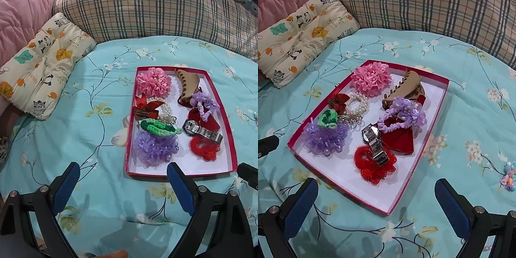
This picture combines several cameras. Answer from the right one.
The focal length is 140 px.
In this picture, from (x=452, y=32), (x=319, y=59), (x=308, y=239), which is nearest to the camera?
(x=308, y=239)

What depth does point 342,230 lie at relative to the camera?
0.493 ft

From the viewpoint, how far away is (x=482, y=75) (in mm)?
297

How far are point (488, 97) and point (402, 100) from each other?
8.90 inches

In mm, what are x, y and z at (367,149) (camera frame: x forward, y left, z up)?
(200, 28, -29)

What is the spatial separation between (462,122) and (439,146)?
7.7 cm

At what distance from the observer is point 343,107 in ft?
0.849

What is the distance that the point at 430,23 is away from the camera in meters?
0.365

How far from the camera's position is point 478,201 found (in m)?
0.169

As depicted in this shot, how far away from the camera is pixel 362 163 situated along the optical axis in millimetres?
201

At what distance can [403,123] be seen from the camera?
0.220 meters

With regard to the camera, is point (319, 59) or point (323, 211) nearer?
point (323, 211)

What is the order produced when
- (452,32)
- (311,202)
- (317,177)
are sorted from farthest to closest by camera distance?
(452,32) → (317,177) → (311,202)

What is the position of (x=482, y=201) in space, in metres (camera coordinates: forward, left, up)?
(0.169, -0.152, -0.109)

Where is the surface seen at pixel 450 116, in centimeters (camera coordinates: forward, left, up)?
(25.9, -12.2, 2.5)

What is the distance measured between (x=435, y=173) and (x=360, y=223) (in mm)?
129

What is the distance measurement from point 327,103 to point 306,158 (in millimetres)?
119

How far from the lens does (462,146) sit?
0.729 feet

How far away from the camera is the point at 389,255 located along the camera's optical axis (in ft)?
0.424

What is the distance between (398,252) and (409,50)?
44.5 centimetres

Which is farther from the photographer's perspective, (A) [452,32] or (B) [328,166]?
(A) [452,32]

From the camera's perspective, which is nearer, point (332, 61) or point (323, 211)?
point (323, 211)

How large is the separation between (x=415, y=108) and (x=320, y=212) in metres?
0.214
